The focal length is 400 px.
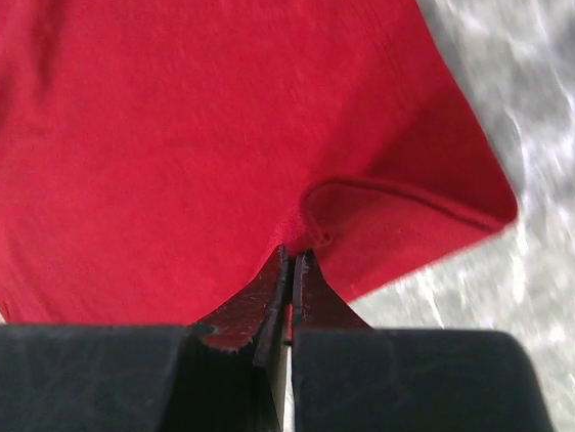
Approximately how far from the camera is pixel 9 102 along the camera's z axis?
31.5 cm

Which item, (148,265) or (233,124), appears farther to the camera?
(148,265)

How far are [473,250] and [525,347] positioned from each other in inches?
2.50

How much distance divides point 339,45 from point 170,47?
10.1cm

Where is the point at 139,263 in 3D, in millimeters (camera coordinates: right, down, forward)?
(-124, 40, 345)

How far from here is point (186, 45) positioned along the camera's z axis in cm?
21.8

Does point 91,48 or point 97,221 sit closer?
point 91,48

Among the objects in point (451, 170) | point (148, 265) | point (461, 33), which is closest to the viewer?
point (461, 33)

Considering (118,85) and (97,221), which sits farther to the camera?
(97,221)

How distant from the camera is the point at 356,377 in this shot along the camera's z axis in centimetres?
3.1

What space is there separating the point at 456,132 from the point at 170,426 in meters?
0.17

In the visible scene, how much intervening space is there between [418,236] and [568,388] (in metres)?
0.12

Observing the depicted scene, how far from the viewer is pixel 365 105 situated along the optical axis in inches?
7.24

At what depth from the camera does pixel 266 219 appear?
25.1cm

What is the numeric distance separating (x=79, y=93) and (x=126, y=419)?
29.7 centimetres

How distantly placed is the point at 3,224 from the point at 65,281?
9.1cm

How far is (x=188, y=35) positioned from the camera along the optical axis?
21.4 centimetres

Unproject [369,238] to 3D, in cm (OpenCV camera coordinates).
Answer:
(4.2, 1.1, 20.5)

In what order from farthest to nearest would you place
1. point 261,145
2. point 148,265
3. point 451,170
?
1. point 148,265
2. point 261,145
3. point 451,170

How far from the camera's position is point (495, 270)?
194 millimetres

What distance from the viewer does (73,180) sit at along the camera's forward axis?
0.33m

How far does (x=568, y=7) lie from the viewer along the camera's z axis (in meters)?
0.13

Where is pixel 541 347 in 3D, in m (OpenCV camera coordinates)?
(0.132, 0.068, 0.202)
